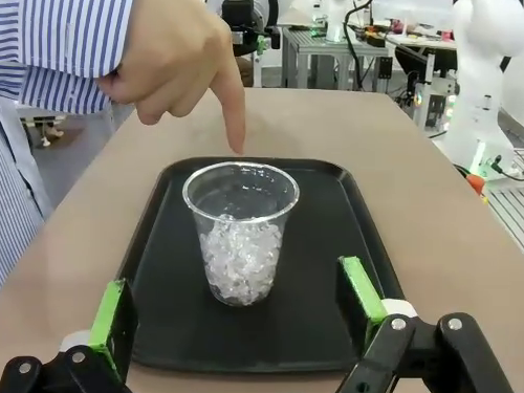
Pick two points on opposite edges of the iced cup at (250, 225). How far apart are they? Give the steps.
Real size ≈ 12.1 cm
Edge pixels: (232, 162), (269, 290)
Size in pixels = √((269 − 232)² + (290 − 162)²) = 133 px
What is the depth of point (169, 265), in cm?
37.7
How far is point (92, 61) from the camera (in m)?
0.169
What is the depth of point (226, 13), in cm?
61.2
